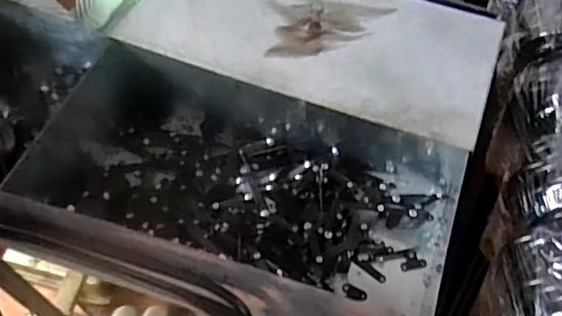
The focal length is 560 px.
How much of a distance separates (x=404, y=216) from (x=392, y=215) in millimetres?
14

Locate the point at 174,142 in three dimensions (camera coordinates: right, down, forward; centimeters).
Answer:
(-12.5, -1.8, 70.1)

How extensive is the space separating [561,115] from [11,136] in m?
0.602

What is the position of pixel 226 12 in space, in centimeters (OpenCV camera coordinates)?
(-5.8, -16.5, 65.1)

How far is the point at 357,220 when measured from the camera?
625 millimetres

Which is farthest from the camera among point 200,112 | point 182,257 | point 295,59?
point 200,112

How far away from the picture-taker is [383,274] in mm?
600

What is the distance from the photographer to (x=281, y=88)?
59.1cm

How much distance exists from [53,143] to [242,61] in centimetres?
25.4

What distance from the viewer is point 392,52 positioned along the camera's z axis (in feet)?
2.022

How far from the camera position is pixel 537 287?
0.504 m

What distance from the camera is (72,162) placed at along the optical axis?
68.7cm

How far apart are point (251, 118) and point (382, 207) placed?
0.193 m

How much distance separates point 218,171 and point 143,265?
0.484 feet

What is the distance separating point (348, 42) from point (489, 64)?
0.160 metres

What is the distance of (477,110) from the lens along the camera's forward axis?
56.5 centimetres

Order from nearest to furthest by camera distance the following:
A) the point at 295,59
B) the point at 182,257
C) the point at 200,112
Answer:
the point at 182,257 → the point at 295,59 → the point at 200,112

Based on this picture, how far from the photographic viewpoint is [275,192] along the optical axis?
2.079ft

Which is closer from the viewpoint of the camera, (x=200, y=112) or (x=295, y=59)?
(x=295, y=59)

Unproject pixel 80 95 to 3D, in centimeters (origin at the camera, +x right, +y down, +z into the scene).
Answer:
(-24.3, -7.7, 73.7)

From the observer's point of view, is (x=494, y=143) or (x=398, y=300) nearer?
(x=398, y=300)

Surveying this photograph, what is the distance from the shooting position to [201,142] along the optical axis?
2.277 ft

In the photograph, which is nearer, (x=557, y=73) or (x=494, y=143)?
(x=557, y=73)
